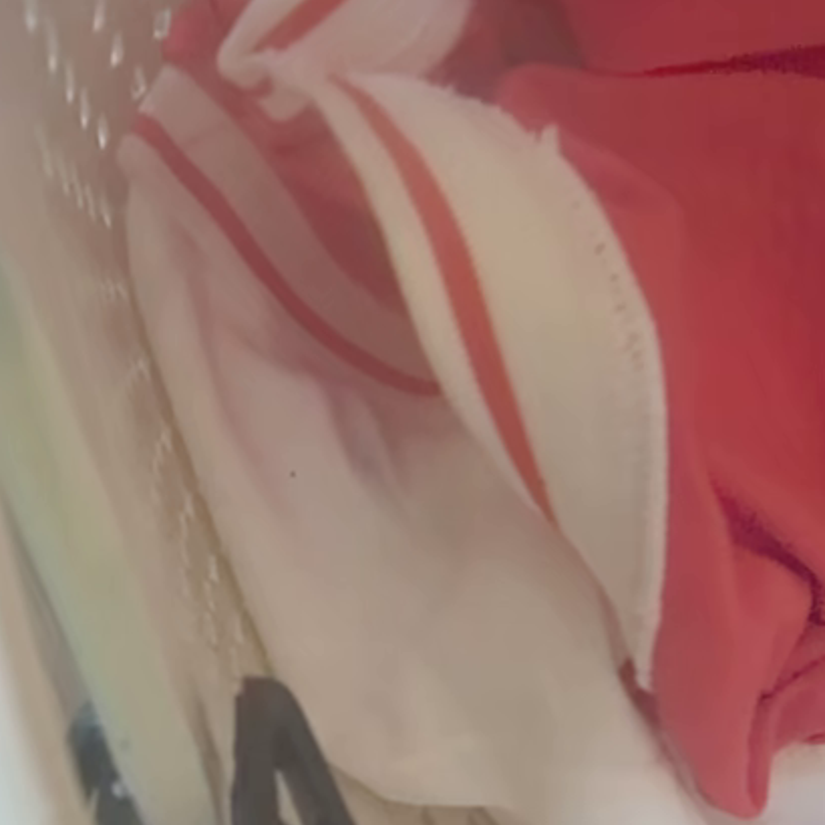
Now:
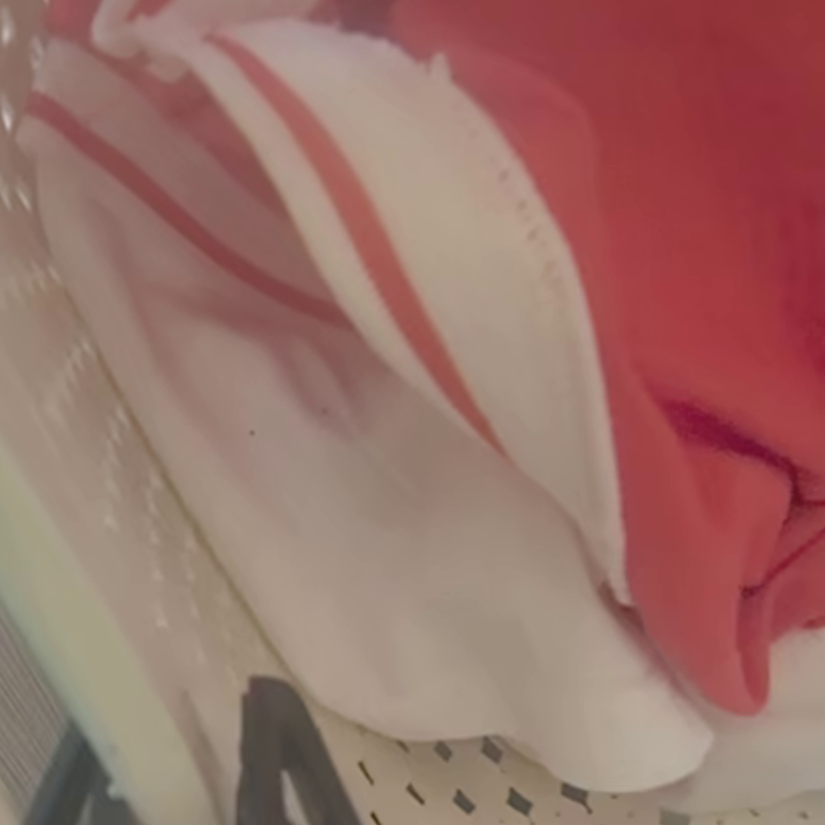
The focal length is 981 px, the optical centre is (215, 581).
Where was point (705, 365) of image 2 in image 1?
moved
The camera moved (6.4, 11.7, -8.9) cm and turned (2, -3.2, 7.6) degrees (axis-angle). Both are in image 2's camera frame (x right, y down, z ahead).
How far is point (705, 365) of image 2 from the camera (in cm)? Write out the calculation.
In image 1: it moved, so can't triangulate
Estimated depth ≈ 11.8 cm
